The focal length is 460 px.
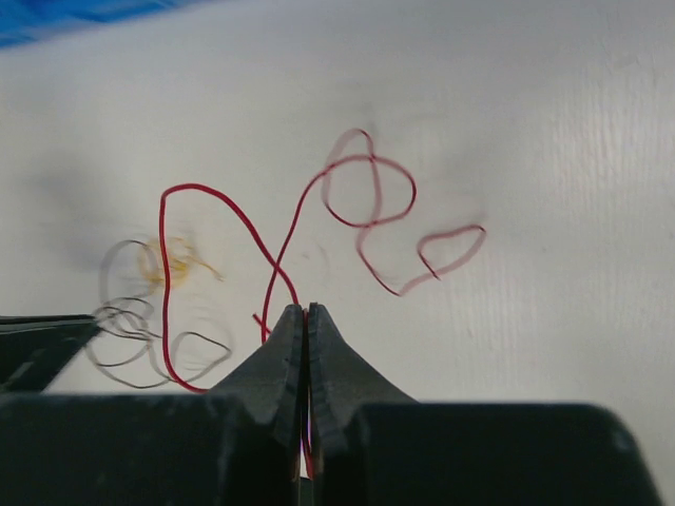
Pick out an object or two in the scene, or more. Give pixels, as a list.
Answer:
- red wire [192,188]

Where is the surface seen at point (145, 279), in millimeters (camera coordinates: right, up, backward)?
(-191, -26, -435)

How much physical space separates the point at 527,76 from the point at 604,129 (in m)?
0.06

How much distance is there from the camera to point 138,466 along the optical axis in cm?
2.8

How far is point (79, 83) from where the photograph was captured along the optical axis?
39.0cm

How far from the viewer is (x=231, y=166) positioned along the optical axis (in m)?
0.37

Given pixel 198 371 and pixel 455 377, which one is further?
pixel 198 371

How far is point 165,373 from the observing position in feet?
1.54

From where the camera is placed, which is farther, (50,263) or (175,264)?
(50,263)

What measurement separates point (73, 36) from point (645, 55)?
426 millimetres

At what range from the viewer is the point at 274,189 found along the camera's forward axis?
0.36 m

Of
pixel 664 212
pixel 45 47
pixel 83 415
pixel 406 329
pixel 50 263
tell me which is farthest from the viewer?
pixel 50 263

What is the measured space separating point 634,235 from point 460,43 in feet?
0.54

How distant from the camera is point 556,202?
302 mm

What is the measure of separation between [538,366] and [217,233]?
276 millimetres

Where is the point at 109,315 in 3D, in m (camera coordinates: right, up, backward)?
(-0.246, -0.067, -0.469)

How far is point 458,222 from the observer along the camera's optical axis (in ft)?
1.07

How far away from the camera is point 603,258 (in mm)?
304
